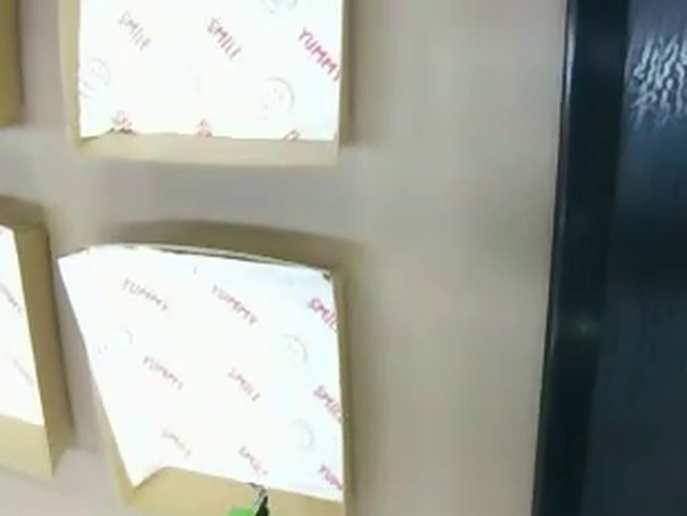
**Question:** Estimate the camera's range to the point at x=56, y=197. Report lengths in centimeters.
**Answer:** About 40.0 centimeters

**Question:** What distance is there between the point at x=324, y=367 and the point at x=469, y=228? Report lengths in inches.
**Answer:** About 3.7 inches

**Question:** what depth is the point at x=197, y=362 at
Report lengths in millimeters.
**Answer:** About 389 millimeters

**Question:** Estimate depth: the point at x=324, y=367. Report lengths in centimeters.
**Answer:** About 36.3 centimeters

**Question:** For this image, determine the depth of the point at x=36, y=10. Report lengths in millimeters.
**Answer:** About 372 millimeters

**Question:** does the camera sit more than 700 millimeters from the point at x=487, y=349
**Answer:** No

